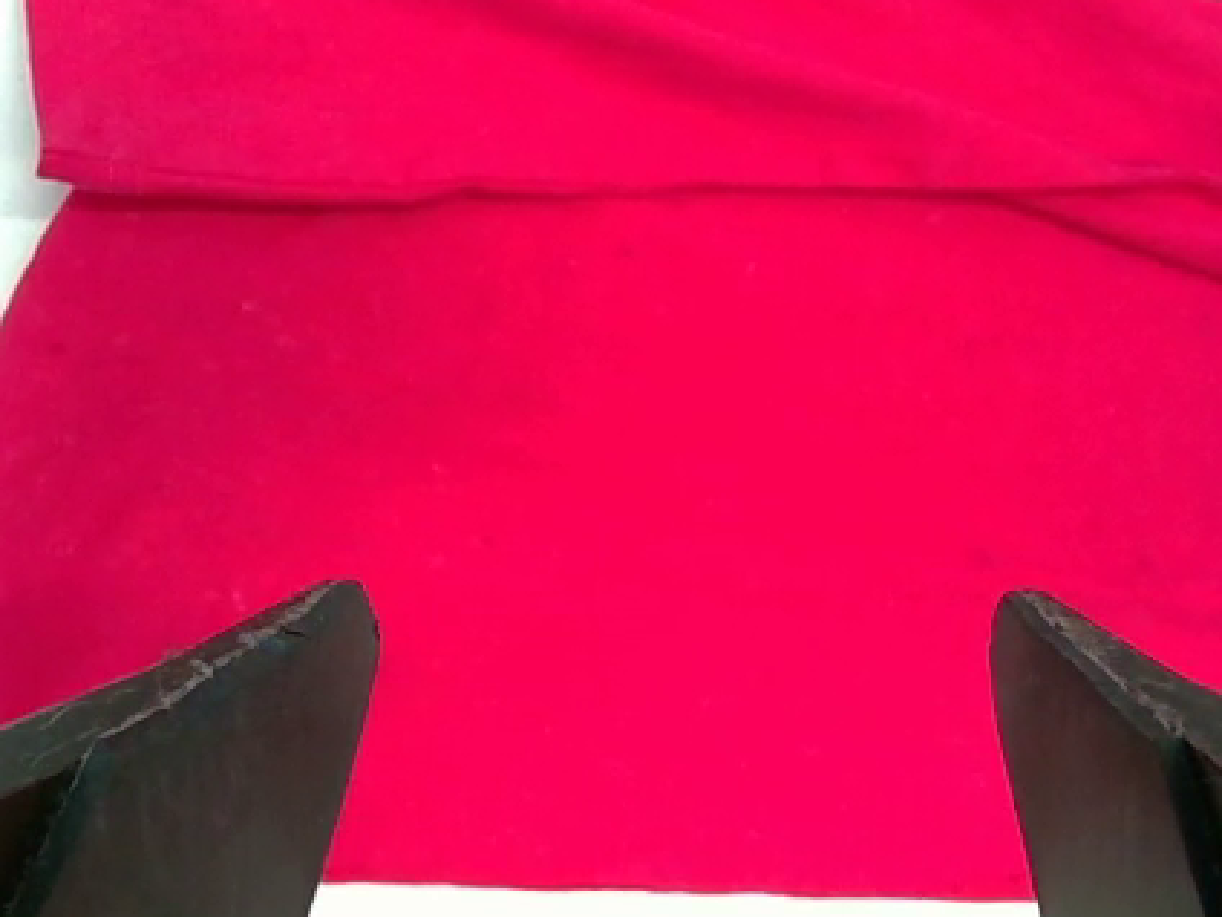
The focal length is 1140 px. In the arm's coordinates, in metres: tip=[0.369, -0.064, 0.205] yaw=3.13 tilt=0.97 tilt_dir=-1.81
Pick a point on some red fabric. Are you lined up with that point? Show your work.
Red fabric: pixel (690, 272)
Going straight down, the gripper lands at: (503, 574)
Gap right in the picture ≈ 0.055 m
Gap up in the picture ≈ 0.091 m
Picture right, in the arm's axes = (cos(yaw), sin(yaw)) = (cos(3.13), sin(3.13)) = (-1.000, 0.012)
Picture up, in the arm's axes = (-sin(yaw), cos(yaw)) = (-0.012, -1.000)
Move = gap right × picture right + gap up × picture up = 0.055 × (-1.000, 0.012) + 0.091 × (-0.012, -1.000) = (-0.056, -0.090) m
Target = tip + move = (0.369, -0.064) + (-0.056, -0.090) = (0.313, -0.154) m
Length of the move = √((-0.056)² + (-0.090)²) = 0.106 m
Lined up (within 0.02 m)? 0.106 ≥ 0.02, so no
